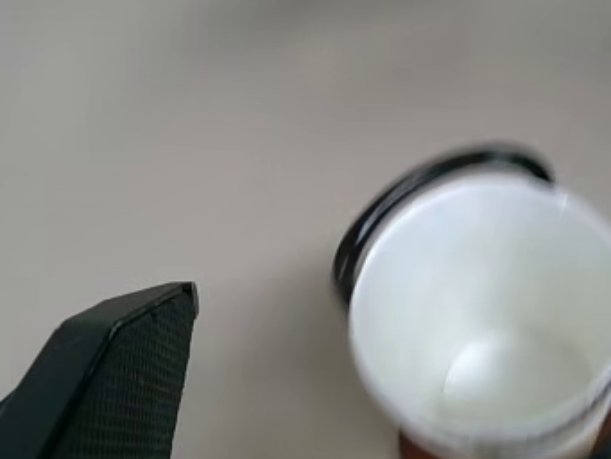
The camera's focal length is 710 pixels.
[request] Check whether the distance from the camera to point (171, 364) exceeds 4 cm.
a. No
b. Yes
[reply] b.
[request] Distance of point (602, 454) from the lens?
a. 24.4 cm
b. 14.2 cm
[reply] b.
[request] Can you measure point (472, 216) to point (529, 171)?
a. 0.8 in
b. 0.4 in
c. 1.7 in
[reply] a.
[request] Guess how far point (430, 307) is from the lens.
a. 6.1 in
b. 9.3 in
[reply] b.
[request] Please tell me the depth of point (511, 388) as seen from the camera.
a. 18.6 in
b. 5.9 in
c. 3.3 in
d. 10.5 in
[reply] d.
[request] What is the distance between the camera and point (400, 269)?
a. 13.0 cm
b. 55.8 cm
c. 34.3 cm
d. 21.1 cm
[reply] d.
